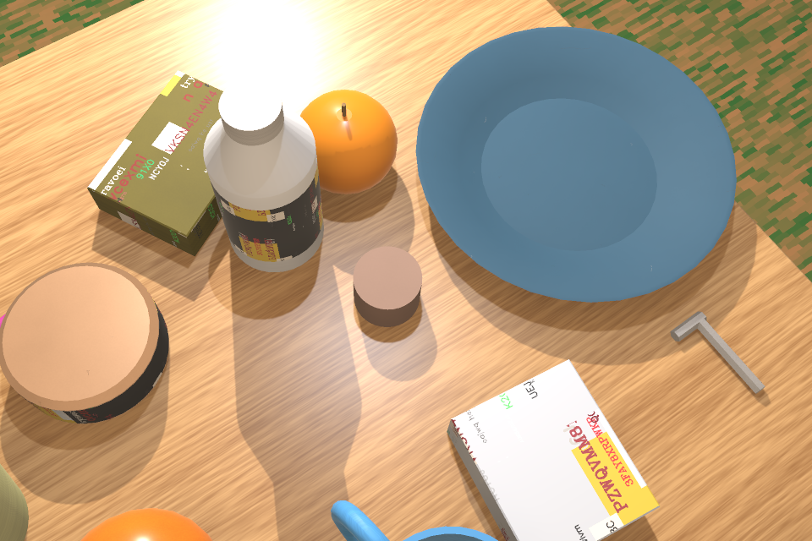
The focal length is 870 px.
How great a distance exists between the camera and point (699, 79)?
1.40 metres

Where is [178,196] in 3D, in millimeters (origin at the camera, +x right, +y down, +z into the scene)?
(-133, -43, 512)

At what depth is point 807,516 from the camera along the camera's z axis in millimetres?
476

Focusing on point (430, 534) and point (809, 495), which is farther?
point (809, 495)

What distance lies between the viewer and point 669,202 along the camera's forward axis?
0.55 metres

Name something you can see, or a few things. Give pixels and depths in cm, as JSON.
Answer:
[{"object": "cylinder", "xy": [386, 286], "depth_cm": 49.3}, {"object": "box", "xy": [551, 461], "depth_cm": 45.4}]

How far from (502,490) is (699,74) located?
1.13 meters

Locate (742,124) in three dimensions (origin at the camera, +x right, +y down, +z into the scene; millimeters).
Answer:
(525, -228, 1366)

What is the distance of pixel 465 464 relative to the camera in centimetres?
47.7

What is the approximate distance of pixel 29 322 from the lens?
0.47m

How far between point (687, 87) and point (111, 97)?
37.4 cm

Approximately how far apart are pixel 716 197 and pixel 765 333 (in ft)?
0.28

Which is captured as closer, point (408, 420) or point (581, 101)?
point (408, 420)

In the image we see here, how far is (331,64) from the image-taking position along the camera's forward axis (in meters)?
0.59

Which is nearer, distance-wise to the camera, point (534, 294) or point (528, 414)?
point (528, 414)

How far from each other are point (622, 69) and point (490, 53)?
89 millimetres

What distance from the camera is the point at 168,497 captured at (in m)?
0.47

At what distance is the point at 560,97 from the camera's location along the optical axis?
0.58 meters
